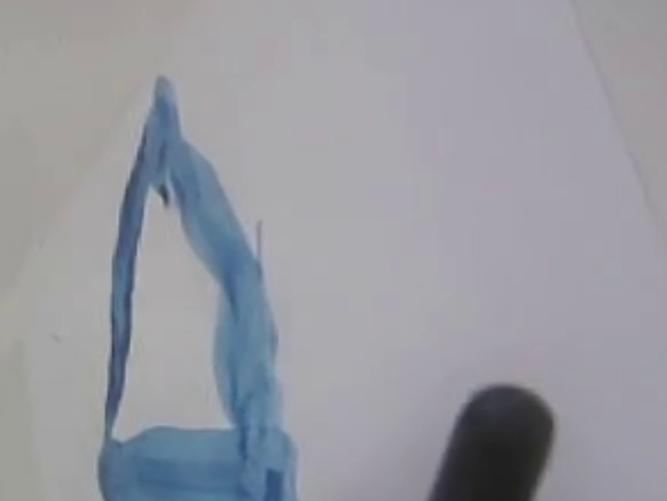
Point to a white paper. If something is missing from the image, reply none.
Answer:
(476, 161)
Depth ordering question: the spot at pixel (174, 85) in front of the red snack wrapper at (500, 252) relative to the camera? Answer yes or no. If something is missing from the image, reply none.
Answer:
none
does the spot at pixel (524, 99) exceed 10 centimetres in distance from the camera
Answer yes or no.
Answer:
yes
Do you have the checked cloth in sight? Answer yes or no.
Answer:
no
